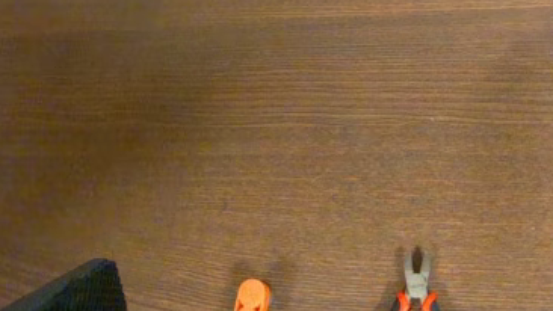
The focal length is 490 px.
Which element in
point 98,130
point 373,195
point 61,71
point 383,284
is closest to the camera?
point 383,284

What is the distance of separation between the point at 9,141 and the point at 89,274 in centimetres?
46.2

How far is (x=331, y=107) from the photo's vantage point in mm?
396

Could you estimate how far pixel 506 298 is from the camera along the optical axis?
30.2 centimetres

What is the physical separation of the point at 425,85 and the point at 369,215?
11.2 cm

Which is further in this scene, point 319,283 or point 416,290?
point 319,283

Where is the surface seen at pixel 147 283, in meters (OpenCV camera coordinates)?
(-0.094, 0.094, 0.398)

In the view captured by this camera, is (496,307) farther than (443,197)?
No

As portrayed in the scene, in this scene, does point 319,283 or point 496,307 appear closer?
point 496,307

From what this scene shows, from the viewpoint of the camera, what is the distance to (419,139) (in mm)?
360

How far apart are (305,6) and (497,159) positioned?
0.22m

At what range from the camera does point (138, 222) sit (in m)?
0.42

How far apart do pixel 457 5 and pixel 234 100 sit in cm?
20.7

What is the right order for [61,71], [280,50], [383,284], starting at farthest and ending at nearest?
1. [61,71]
2. [280,50]
3. [383,284]

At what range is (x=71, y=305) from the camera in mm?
88

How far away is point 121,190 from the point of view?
0.44 metres

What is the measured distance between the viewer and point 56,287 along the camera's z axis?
8.7 centimetres

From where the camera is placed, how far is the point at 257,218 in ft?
1.26

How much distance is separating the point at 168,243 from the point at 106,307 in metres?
0.31

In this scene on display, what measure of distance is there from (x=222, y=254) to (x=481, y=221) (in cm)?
19.0

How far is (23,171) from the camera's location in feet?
1.58

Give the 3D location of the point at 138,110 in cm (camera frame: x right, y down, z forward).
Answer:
(-12.1, -4.1, 46.4)

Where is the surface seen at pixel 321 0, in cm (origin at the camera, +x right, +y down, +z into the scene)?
(4.1, -14.2, 43.9)
